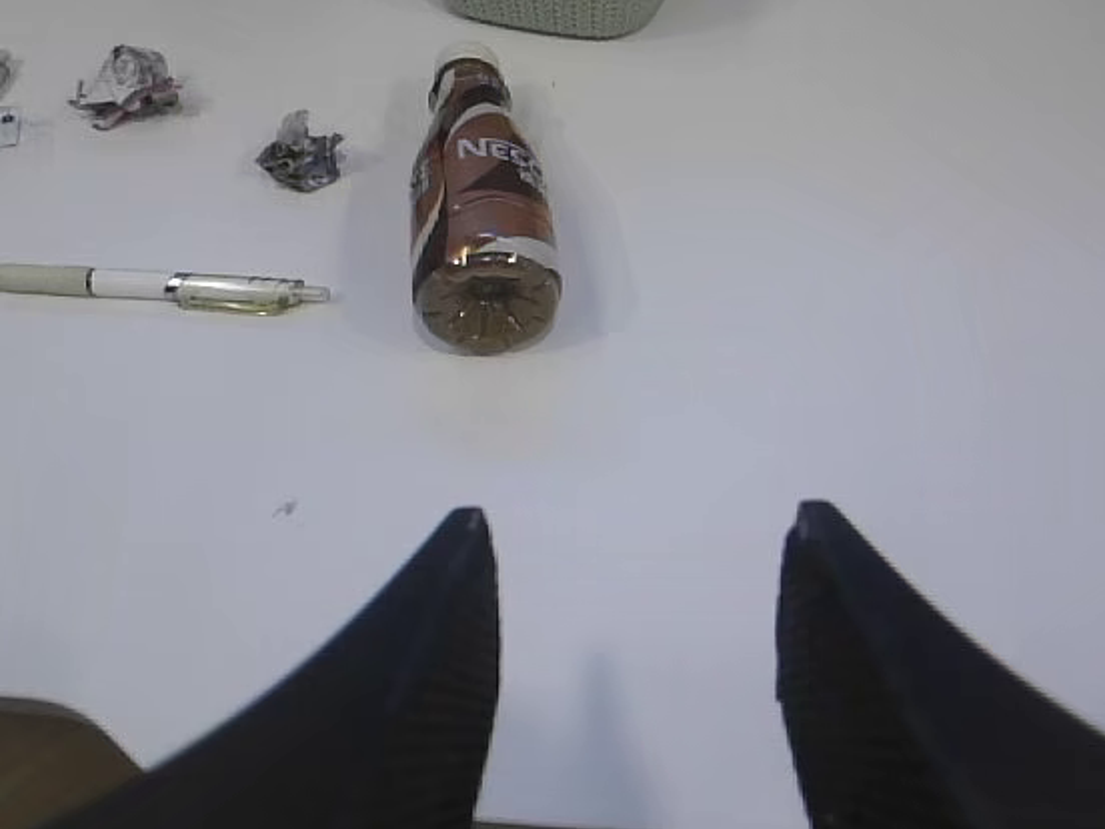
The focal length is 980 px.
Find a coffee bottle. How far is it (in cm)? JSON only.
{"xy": [487, 275], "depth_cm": 36.8}
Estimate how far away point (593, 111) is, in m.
0.506
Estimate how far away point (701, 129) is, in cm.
50.2
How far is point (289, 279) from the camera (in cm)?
42.4
